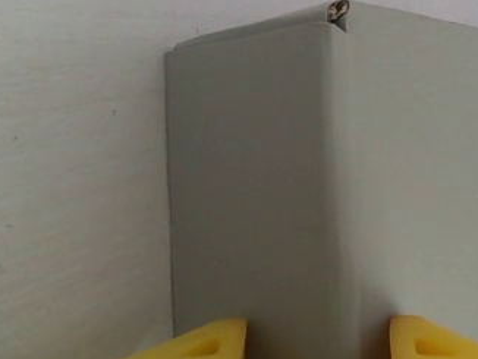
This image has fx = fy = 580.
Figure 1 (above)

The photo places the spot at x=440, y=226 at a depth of 95 millimetres.
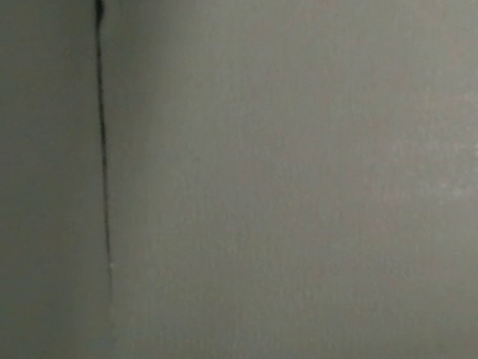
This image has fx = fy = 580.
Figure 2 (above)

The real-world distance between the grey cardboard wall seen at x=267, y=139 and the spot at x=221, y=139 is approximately 4 millimetres.
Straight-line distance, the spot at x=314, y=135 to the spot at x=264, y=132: 4 millimetres.
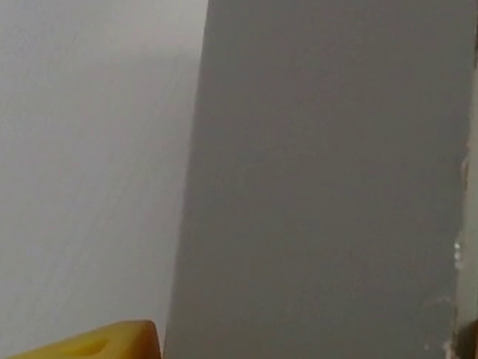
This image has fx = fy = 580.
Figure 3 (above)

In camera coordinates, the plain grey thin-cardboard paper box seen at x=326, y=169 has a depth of 81 millimetres.
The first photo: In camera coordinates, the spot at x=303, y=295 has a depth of 81 millimetres.
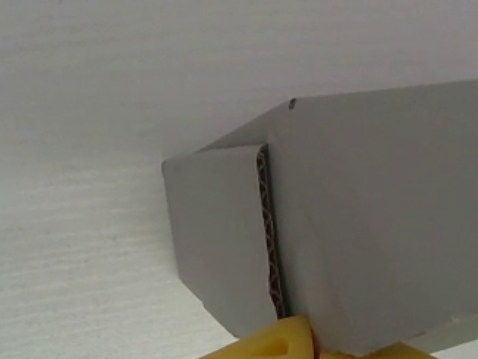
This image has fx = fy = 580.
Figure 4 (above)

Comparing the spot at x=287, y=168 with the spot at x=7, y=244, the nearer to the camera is the spot at x=287, y=168.
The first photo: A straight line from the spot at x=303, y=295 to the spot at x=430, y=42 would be 46 millimetres long.
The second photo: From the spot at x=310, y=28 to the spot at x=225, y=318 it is 27 millimetres.
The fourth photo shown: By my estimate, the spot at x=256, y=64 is 194 millimetres from the camera.
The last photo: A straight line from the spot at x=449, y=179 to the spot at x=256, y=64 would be 116 millimetres long.
